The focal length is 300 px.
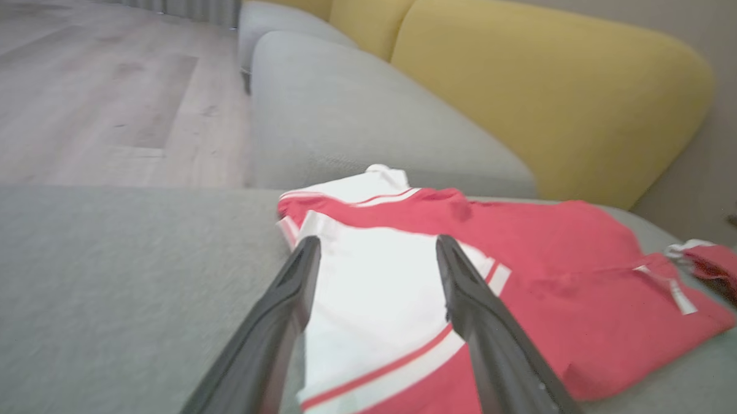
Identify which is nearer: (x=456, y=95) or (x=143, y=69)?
(x=456, y=95)

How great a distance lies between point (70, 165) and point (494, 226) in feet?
3.330

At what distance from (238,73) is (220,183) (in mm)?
1172

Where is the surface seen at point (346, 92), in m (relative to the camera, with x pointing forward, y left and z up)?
(0.645, 0.046, 0.242)

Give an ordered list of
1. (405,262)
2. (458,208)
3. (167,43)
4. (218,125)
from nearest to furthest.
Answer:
(405,262), (458,208), (218,125), (167,43)

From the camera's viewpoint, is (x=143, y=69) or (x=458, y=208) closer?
(x=458, y=208)

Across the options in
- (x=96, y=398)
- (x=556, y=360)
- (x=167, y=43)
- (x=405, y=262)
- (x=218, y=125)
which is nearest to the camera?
(x=96, y=398)

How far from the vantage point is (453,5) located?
3.540 feet

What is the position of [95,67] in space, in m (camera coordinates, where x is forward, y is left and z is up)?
(1.299, 1.189, 0.608)

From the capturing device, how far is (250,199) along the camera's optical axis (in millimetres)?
255

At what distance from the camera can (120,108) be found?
3.504 ft

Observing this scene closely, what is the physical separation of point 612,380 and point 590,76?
677 millimetres

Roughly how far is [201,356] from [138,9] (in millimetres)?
3436

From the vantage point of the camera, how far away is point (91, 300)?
145 millimetres

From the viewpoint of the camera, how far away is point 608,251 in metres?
0.312

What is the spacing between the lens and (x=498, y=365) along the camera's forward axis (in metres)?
0.060

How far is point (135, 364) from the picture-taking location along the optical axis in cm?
12.5

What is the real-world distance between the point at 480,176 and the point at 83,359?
0.564 meters

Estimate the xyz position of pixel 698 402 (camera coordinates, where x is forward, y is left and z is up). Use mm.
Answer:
(179, -227, -134)

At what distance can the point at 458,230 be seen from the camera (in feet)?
0.911

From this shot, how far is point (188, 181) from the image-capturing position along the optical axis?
2.744 feet

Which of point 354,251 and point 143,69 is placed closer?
point 354,251

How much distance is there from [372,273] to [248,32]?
5.003ft
